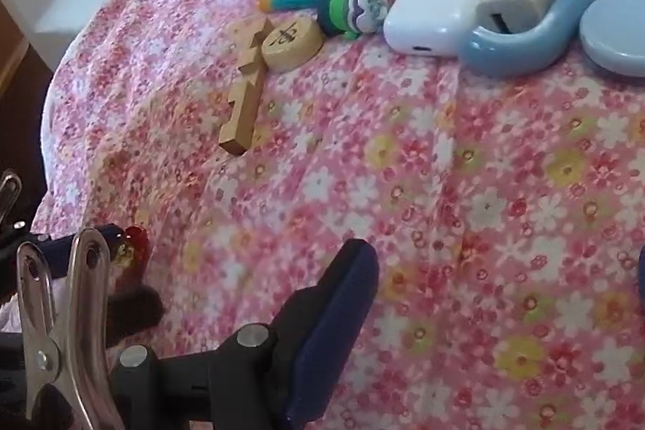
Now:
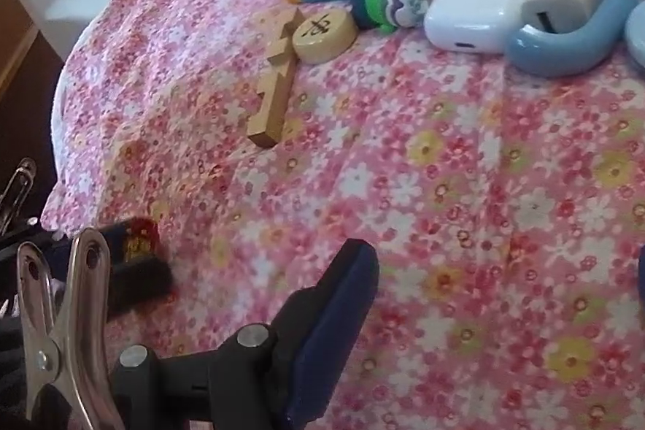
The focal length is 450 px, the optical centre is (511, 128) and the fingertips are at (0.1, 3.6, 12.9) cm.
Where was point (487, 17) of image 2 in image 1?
[444, 20]
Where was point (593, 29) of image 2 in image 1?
[547, 28]
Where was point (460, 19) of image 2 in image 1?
[417, 23]
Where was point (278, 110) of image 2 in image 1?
[248, 118]
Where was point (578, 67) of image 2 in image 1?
[532, 67]
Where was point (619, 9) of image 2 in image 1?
[573, 8]
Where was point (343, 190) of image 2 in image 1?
[306, 194]
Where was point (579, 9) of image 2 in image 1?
[531, 9]
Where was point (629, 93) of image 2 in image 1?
[582, 90]
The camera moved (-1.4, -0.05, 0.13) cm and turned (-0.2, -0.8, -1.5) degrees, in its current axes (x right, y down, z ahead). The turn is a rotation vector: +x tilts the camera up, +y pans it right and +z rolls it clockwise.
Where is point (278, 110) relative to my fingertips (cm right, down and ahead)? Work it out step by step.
Match in image 1: (248, 118)
Lens distortion: too large to triangulate
Depth by eye ≈ 17.5 cm
Right of the camera ≈ -10.0 cm
Down from the camera ≈ -0.8 cm
From the fingertips = (right, down, depth) - fingertips = (-10.0, -0.8, 17.5) - (0.1, 3.6, 12.9) = (-10.1, -4.4, 4.6) cm
Between the fingers? no
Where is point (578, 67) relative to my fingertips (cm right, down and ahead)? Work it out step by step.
Match in image 1: (532, 67)
Lens distortion: small
Corrected for the turn = (532, 67) rotated by (0.2, 0.8, 1.5) degrees = (540, 66)
Shift in x = 540 - 578 = -38 px
Pixels from centre = 540 - 511 = 29 px
Depth = (focal length × move right - pixels from centre × move ahead) / shift = (450 × (-1.4) - 29 × 0.13) / (-38) = (-630 - 3.77) / (-38) = -633.77 / (-38) = 16.7 cm
Right of the camera = (x - centre x) × depth / focal length = (578 - 511) × 16.7 / 450 = 2.5 cm
Down from the camera = (y - centre y) × depth / focal length = (67 - 128) × 16.7 / 450 = -2.3 cm
From the fingertips = (right, down, depth) - fingertips = (2.5, -2.3, 16.7) - (0.1, 3.6, 12.9) = (2.4, -5.9, 3.8) cm
Between the fingers? no
